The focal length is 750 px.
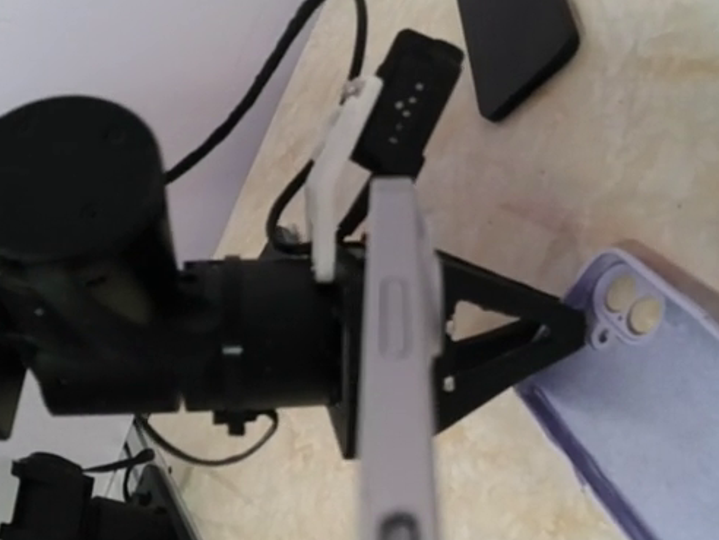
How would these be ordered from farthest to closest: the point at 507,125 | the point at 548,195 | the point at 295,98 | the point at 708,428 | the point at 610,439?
the point at 295,98
the point at 507,125
the point at 548,195
the point at 610,439
the point at 708,428

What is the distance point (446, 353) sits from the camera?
26.2cm

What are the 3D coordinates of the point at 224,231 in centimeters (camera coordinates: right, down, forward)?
(-14.4, -4.1, 78.9)

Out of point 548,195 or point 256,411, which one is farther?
point 548,195

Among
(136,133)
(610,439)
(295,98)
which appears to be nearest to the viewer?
(136,133)

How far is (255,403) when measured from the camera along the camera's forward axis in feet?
0.850

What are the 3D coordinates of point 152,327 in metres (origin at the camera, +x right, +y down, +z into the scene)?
(-0.063, 0.017, 0.224)

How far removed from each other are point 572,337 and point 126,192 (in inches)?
7.00

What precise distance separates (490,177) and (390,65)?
15.7 cm

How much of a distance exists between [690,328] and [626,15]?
0.563 ft

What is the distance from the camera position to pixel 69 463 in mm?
546

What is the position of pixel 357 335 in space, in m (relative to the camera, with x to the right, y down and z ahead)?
(-0.001, 0.021, 0.235)

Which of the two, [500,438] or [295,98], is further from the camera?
[295,98]

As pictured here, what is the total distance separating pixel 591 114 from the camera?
0.342 meters

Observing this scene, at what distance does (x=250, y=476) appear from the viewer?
51.0cm

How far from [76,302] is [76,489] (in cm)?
40.6

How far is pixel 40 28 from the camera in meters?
0.671

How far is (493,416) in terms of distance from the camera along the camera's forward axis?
328 mm

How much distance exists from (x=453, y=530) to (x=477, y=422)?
5.0cm

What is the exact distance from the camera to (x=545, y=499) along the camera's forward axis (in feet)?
0.932

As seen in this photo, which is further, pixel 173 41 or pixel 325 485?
pixel 173 41

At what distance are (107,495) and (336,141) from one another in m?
0.626

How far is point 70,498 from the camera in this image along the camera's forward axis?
0.529 m
